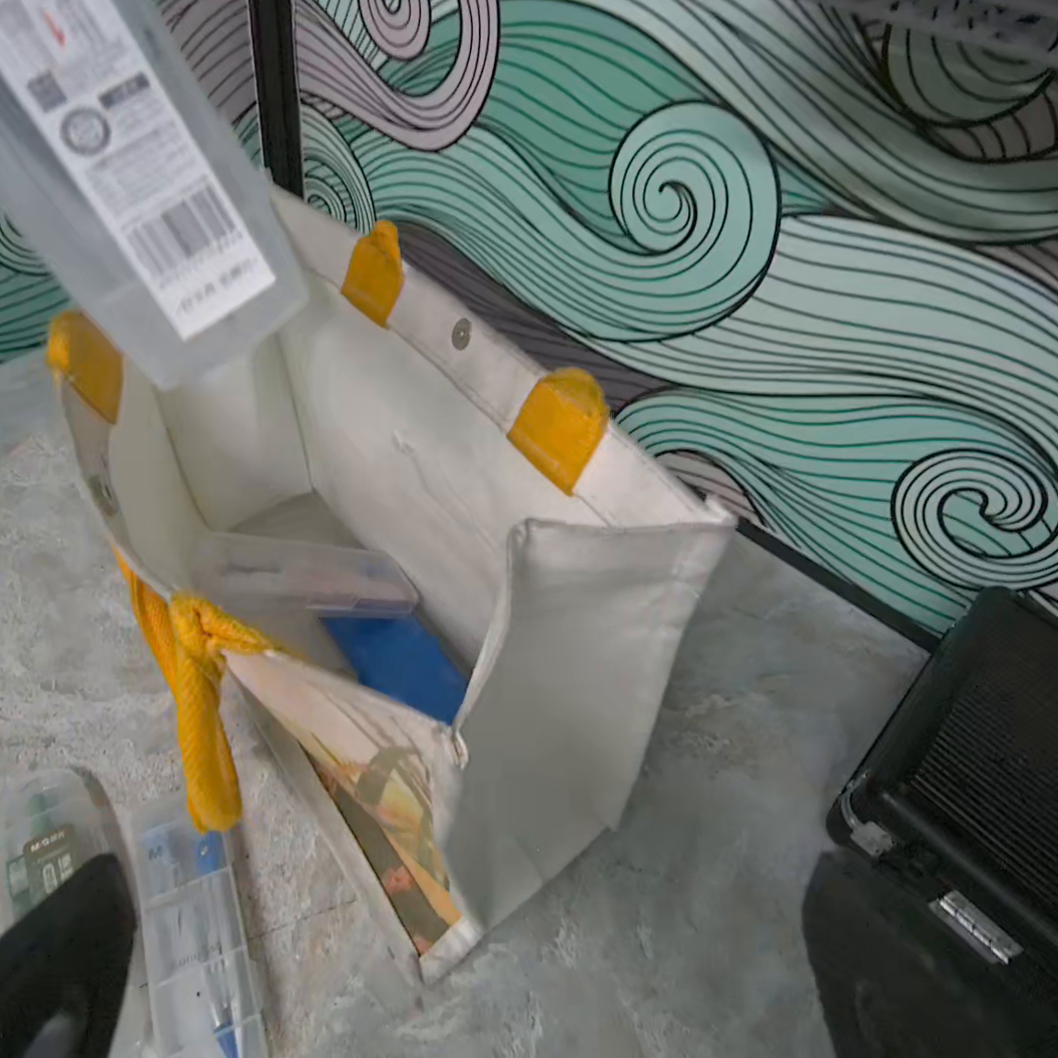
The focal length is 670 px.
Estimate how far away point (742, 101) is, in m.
0.445
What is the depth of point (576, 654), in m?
0.261
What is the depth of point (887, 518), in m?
0.498
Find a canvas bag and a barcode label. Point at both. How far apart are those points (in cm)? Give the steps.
Canvas bag: at (388, 434), depth: about 34.5 cm
Barcode label: at (173, 237), depth: about 14.2 cm
Difference across the image: about 3.1 cm
Depth difference = 34.5 - 14.2 = 20.3 cm
Total distance = sqrt(difference across the image^2 + depth difference^2) = sqrt(3.1^2 + 20.3^2) = 20.5 cm
